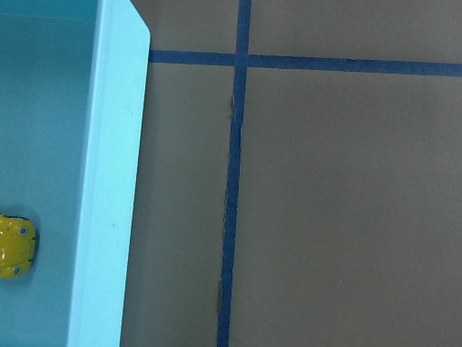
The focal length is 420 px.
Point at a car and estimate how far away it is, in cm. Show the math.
Location: (6, 247)
Opposite edges: (10, 216), (10, 278)
Apparent span = 278 − 216 = 62 px
Actual span ≈ 4.9 cm
Distance = focal length × actual span ÷ apparent span = 420 × 4.9 ÷ 62 = 33.2 cm
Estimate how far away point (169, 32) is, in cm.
34.8
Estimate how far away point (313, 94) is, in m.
0.34
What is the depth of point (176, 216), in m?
0.35
